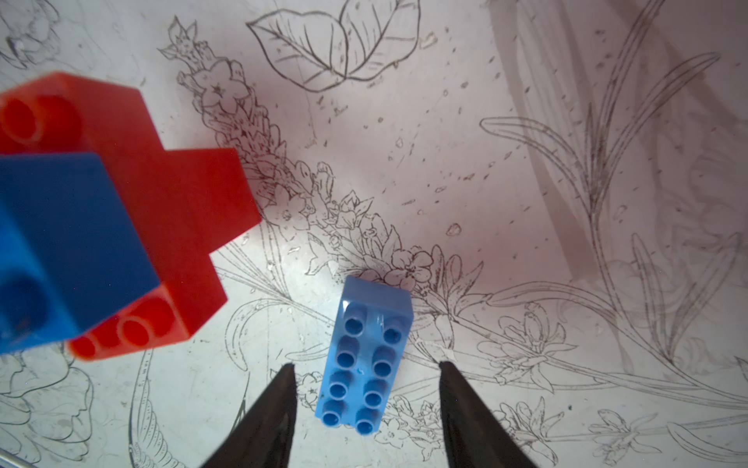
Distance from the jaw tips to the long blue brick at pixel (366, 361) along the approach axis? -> ~0.6 inches
